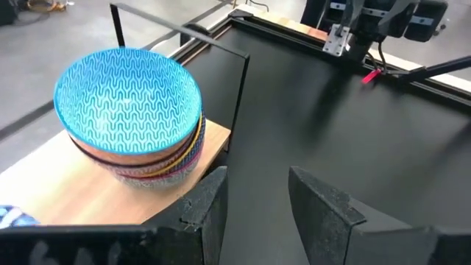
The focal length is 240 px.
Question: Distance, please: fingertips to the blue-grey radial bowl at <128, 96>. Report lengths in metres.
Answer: 0.176 metres

